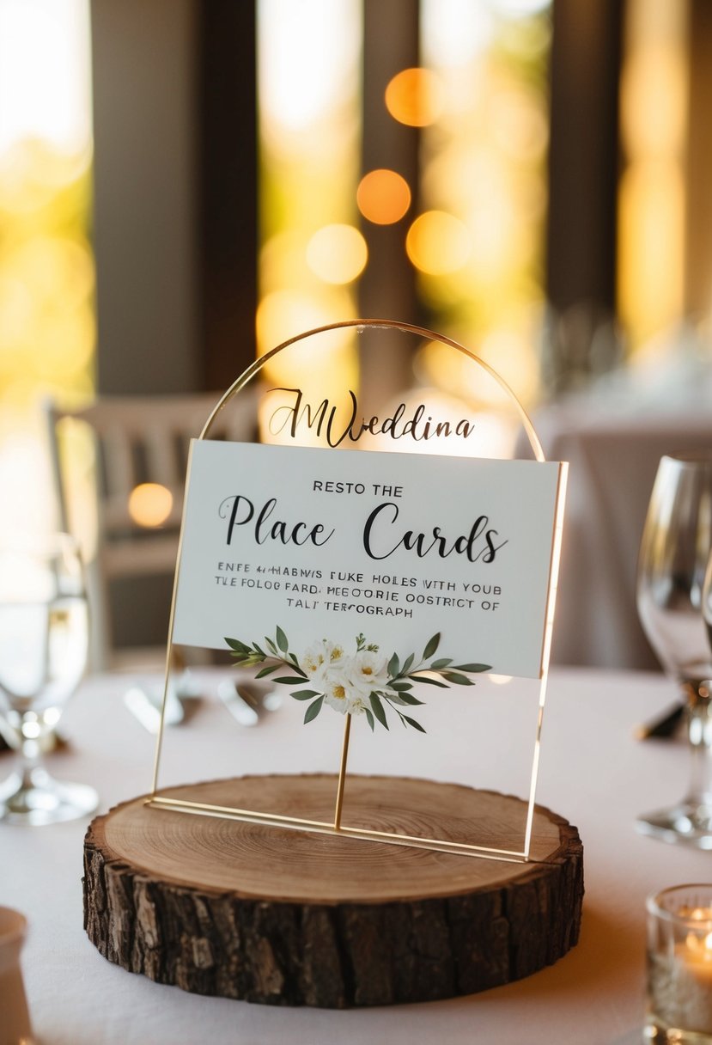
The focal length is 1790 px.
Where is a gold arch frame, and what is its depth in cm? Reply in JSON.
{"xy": [347, 729], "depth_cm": 98.3}
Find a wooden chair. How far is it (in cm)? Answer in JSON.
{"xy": [114, 504], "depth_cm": 215.1}
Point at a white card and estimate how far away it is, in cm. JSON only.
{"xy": [368, 551], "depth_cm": 99.1}
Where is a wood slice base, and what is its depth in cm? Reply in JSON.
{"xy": [330, 893], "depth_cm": 87.3}
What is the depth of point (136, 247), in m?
3.020
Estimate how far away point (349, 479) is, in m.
0.999
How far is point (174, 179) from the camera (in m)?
2.987
